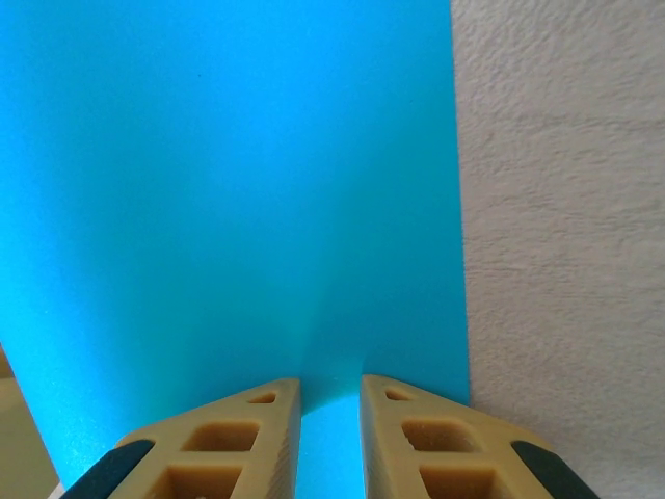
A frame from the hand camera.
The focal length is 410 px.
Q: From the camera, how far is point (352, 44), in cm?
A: 6.1 cm
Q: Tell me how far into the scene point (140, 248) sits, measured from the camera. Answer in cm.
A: 8.9 cm
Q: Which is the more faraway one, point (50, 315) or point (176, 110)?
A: Point (50, 315)
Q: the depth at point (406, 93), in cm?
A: 6.1 cm
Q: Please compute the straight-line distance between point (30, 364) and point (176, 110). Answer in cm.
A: 8.3 cm
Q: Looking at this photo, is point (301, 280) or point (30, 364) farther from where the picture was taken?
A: Point (30, 364)
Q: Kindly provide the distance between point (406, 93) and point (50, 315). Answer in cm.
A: 9.9 cm
